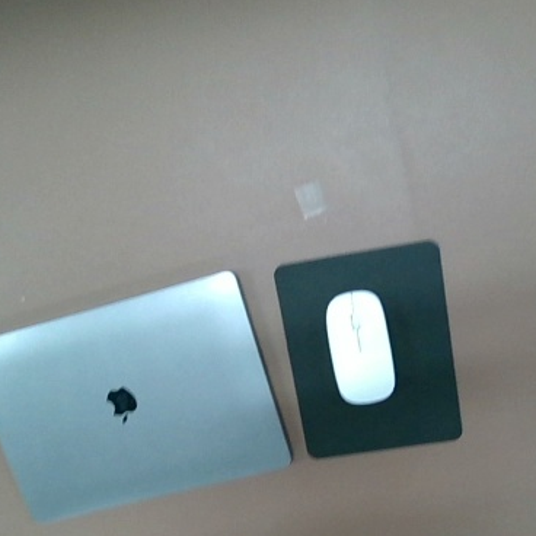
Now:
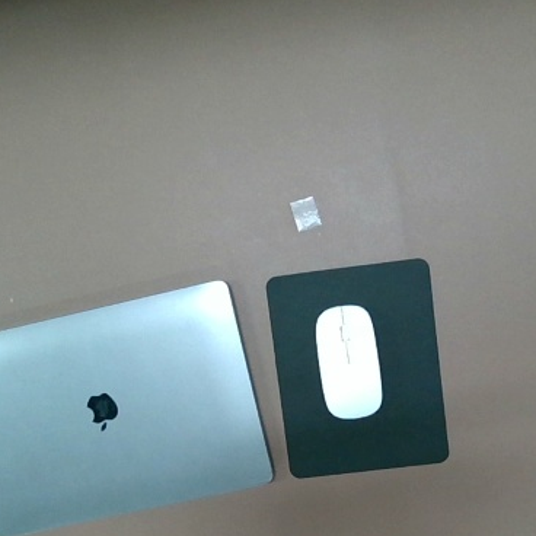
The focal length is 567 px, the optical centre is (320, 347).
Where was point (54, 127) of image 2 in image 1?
[46, 120]
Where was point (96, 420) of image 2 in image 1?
[117, 412]
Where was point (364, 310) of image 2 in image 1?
[375, 296]
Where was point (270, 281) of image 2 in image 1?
[278, 269]
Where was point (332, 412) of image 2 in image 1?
[345, 398]
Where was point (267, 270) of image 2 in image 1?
[274, 257]
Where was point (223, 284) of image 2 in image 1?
[231, 275]
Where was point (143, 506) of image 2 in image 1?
[169, 490]
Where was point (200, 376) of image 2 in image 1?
[214, 367]
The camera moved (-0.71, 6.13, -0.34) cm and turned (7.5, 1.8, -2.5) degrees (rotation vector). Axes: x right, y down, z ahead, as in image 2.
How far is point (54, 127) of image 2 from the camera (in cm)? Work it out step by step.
Same point in image 1: (46, 120)
Lens distortion: small
Corrected for the turn = (46, 120) rotated by (-7.5, -1.8, 2.5) degrees = (45, 188)
Disparity in y = 188 - 127 = 61 px
Pixels from centre = 188 - 347 = -159 px
Depth = (focal length * move down - pixels from centre * move ahead) / disparity = (567 * 6.13 - (-159) * (-0.34)) / 61 = (3475.71 - 54.06) / 61 = 3421.65 / 61 = 56.1 cm
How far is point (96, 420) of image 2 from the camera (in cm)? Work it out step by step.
Same point in image 1: (117, 412)
Lens distortion: small
Corrected for the turn = (117, 412) rotated by (-7.5, -1.8, 2.5) degrees = (87, 480)
Disparity in y = 480 - 420 = 60 px
Pixels from centre = 480 - 347 = 133 px
Depth = (focal length * move down - pixels from centre * move ahead) / disparity = (567 * 6.13 - 133 * (-0.34)) / 60 = (3475.71 - (-45.22)) / 60 = 3520.93 / 60 = 58.7 cm
